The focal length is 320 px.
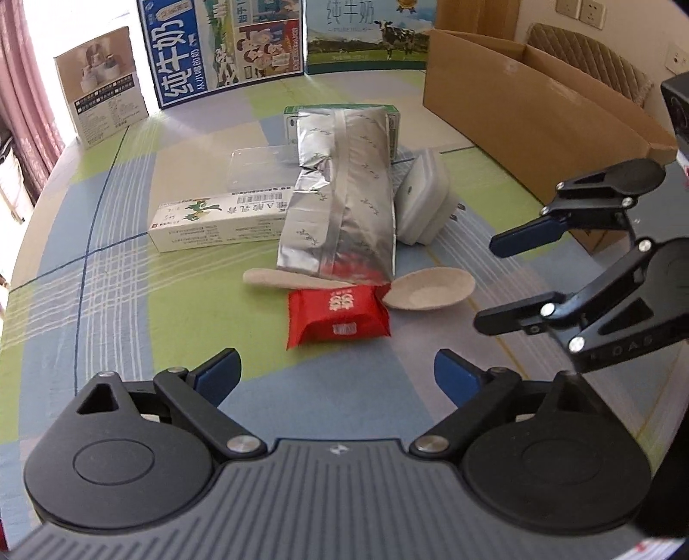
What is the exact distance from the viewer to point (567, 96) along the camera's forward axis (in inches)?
7.85

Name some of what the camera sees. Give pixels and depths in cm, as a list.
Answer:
- checked tabletop (108,276): 22.4 cm
- silver foil bag (345,207): 21.1 cm
- long white box (220,224): 23.3 cm
- red packet (336,319): 17.5 cm

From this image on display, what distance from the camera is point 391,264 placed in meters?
0.22

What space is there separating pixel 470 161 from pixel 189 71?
0.46m

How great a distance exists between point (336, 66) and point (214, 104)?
0.24 meters

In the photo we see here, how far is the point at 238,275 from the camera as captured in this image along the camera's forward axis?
226mm

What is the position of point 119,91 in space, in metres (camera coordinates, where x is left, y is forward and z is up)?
(0.349, 0.361, 0.290)

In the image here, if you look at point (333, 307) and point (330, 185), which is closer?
point (333, 307)

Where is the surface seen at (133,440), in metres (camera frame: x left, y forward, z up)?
(0.045, 0.054, -0.037)

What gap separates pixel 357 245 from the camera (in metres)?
0.21

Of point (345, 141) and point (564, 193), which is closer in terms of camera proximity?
point (564, 193)

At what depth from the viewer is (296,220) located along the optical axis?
0.21 m

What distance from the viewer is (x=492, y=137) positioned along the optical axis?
0.32 meters

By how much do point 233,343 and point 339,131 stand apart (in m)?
0.17

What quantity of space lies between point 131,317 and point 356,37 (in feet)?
1.90

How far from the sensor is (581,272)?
225 mm

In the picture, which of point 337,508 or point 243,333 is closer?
point 337,508

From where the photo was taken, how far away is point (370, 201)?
0.22m
